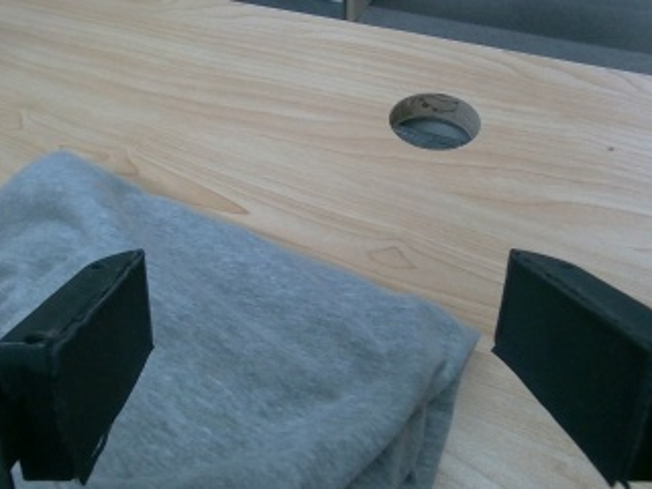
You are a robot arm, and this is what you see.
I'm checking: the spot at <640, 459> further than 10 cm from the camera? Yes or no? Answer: No
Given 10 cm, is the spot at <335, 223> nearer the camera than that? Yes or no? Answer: No
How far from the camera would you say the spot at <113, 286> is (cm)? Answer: About 7.8 cm
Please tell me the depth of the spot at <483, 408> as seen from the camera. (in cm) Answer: About 16.4 cm
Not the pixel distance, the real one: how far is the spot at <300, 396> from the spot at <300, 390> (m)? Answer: About 0.002 m
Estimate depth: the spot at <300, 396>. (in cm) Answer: About 14.8 cm
